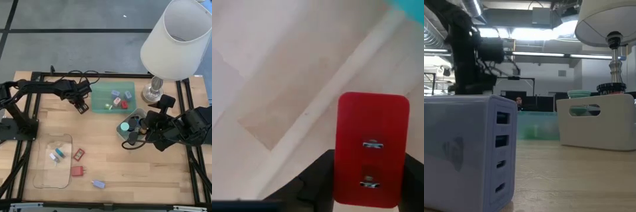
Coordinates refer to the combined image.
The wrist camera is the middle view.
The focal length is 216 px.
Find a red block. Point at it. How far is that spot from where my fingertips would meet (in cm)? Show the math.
Where the fingertips would meet: pixel (362, 159), depth ≈ 11.0 cm
Red block: pixel (370, 149), depth ≈ 8.4 cm
Forward = object depth − fingertip depth = 8.4 − 11.0 = -2.6 cm
Right of the fingertips ≈ 0.1 cm
Down from the fingertips ≈ -0.8 cm
Distance = √(forward² + right² + down²) = √((-2.6)² + 0.1² + (-0.8)²) = 2.7 cm
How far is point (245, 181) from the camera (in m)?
0.164
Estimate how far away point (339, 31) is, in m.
0.142
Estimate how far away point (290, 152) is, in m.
0.156
